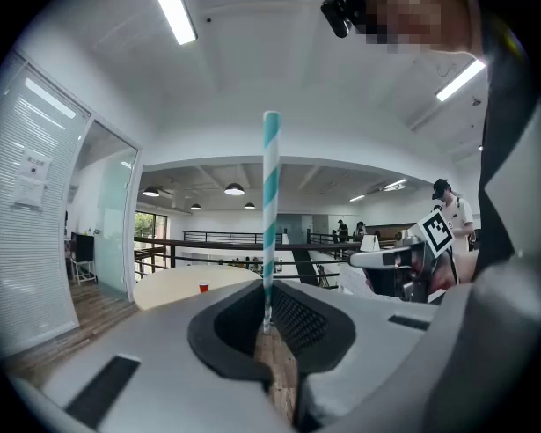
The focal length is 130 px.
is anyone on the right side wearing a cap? Yes, a black cap.
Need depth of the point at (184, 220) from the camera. 6.78 metres
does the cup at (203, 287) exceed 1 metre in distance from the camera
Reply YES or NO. NO
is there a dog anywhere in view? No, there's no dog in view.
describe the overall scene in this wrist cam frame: A gripper with black textured pads is in the foreground, with a teal-and-white striped straw standing upright between them. Behind it is a bright indoor space with a rounded light-colored table, dark railings and a glass-walled room on the left. A person in a black cap stands on the right near a device with a black-and-white square marker.
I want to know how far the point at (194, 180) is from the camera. 5.20 metres
